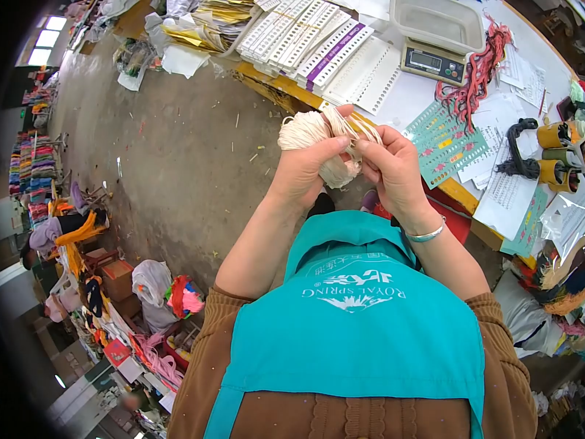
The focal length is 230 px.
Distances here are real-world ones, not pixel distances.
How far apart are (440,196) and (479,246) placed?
28.18 inches

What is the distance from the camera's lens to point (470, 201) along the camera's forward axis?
522mm

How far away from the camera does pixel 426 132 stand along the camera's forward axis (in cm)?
52.2

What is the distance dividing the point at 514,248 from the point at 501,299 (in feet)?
2.886

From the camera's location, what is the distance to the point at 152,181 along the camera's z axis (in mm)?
1778

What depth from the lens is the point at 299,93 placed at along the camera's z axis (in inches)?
24.35

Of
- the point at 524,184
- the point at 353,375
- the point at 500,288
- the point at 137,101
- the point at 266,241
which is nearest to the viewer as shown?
the point at 353,375

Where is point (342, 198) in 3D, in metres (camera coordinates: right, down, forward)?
(0.298, -0.127, 1.309)

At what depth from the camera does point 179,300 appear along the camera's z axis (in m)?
1.614

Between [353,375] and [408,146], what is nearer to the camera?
[353,375]

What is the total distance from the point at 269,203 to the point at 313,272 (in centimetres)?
11.0

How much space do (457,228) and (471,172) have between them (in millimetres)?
279

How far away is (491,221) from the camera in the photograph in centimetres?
50.2

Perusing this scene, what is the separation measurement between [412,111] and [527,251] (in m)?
0.667

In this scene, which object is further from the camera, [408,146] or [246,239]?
[246,239]

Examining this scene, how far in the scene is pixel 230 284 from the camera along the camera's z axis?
0.336 meters

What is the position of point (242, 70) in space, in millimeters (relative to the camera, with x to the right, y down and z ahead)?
(-199, -523, 660)

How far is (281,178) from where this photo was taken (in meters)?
0.272

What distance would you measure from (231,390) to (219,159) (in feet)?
5.034

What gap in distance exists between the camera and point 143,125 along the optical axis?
1754 millimetres

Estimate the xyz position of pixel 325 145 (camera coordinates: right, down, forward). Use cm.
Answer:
(3.8, -8.7, 25.2)

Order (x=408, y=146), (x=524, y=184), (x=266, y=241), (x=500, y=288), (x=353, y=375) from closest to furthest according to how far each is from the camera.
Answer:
(x=353, y=375) → (x=408, y=146) → (x=266, y=241) → (x=524, y=184) → (x=500, y=288)
